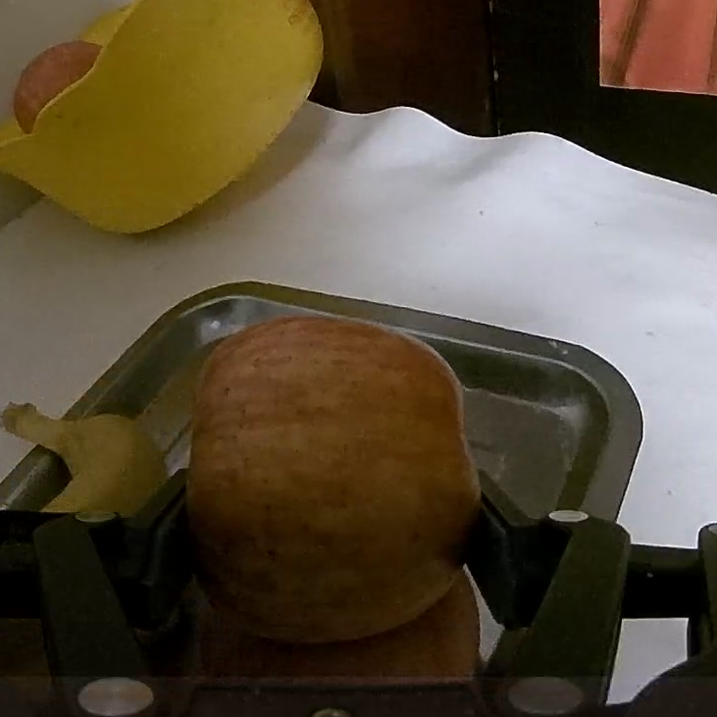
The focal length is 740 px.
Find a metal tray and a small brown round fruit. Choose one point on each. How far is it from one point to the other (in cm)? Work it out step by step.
Metal tray: pixel (555, 423), depth ≈ 24.3 cm
Small brown round fruit: pixel (332, 476), depth ≈ 10.5 cm
Gap across the image ≈ 7.9 cm
Depth gap = 24.3 − 10.5 = 13.8 cm
Total distance = √(gap across the image² + depth gap²) = √(7.9² + 13.8²) = 15.9 cm
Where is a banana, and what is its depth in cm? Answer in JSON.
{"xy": [114, 463], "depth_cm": 23.5}
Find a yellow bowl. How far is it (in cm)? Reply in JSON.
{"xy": [201, 74], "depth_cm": 29.9}
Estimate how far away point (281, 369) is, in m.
0.12
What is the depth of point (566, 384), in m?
0.24
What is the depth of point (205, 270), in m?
0.36
